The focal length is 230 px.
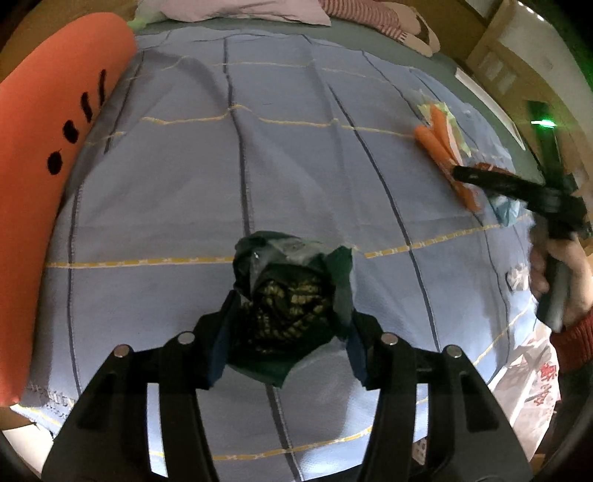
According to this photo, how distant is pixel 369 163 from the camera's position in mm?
231

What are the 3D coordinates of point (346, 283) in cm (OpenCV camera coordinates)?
(2.5, 1.9, 9.3)

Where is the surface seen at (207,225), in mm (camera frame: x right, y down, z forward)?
(-62, -10, 170)

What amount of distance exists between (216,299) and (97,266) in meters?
0.108

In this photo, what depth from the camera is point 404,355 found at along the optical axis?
0.064 m

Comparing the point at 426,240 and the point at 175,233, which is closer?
the point at 175,233

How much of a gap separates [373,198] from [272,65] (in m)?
0.264

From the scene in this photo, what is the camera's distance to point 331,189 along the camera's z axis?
0.674 feet

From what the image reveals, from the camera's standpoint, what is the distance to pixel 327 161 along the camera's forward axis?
21.8 cm

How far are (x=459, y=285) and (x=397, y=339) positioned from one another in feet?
0.636

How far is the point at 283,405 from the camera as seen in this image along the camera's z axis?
0.131 m

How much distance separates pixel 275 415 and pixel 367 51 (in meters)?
0.707

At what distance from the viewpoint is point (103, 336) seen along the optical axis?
0.120 m

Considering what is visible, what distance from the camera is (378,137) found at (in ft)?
0.835

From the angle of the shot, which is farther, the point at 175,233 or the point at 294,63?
the point at 294,63

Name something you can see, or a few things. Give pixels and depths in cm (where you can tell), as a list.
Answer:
- white plastic bag (530, 393)
- carrot-shaped orange cushion (40, 178)
- crumpled dark green wrapper (293, 292): 9.8 cm
- blue blanket (177, 193): 17.5 cm

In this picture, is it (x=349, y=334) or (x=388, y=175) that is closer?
(x=349, y=334)

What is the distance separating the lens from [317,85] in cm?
27.5
